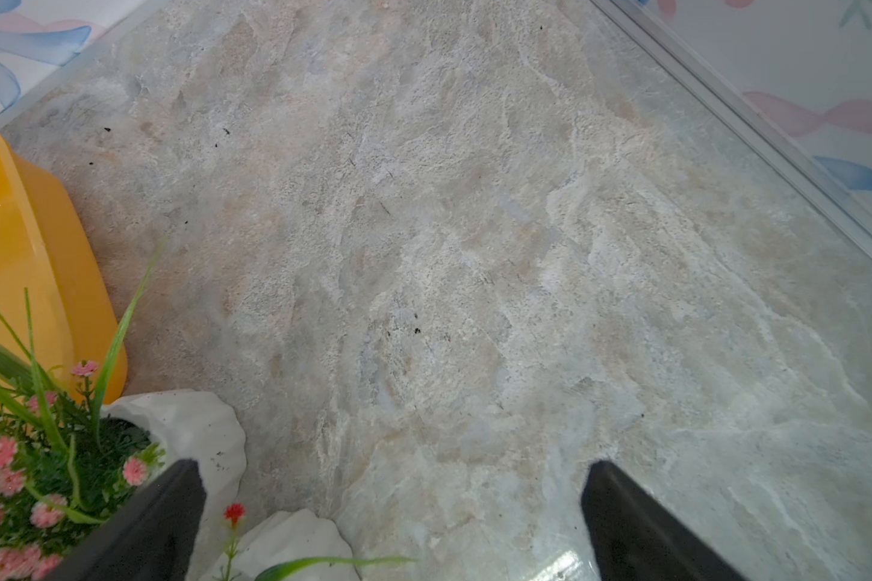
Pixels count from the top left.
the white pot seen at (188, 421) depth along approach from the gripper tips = 12 cm
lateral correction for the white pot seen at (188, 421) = left
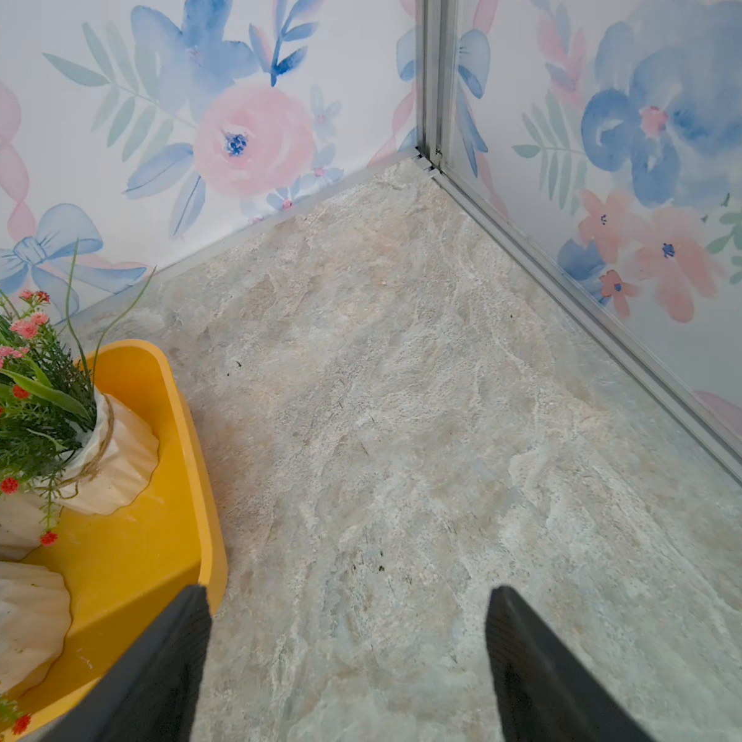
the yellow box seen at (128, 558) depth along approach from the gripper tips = 20 cm
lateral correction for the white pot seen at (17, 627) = left
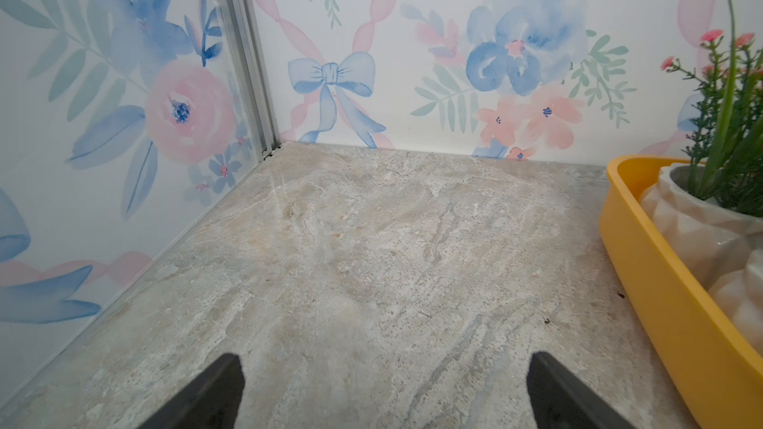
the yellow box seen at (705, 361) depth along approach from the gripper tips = 4 cm
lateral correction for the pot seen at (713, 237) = right
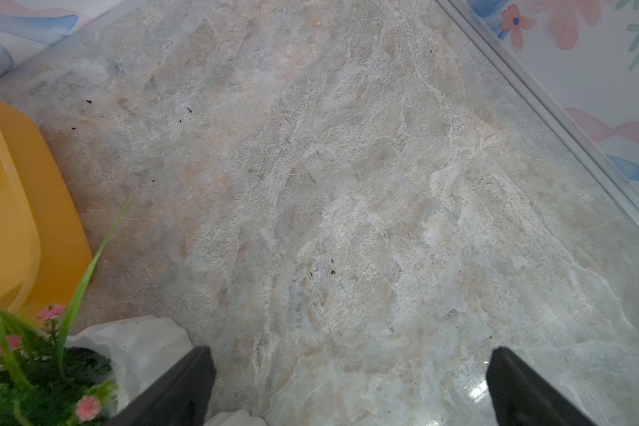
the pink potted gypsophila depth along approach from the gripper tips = 4 cm
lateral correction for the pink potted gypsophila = left
